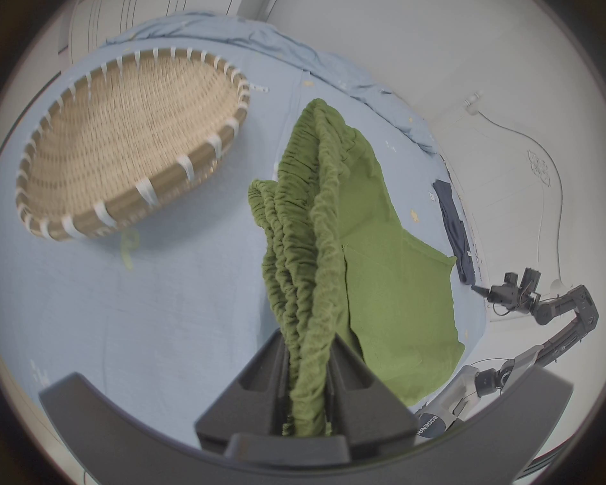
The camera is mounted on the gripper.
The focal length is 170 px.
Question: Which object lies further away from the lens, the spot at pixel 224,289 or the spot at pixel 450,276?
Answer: The spot at pixel 450,276

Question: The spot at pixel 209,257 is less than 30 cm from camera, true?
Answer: Yes

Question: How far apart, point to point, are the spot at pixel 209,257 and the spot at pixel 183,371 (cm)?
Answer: 10.7 cm

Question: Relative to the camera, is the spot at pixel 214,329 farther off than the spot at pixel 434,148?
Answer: No

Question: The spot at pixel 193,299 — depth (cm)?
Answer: 12.7 cm

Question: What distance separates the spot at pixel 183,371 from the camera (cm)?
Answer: 10.2 cm

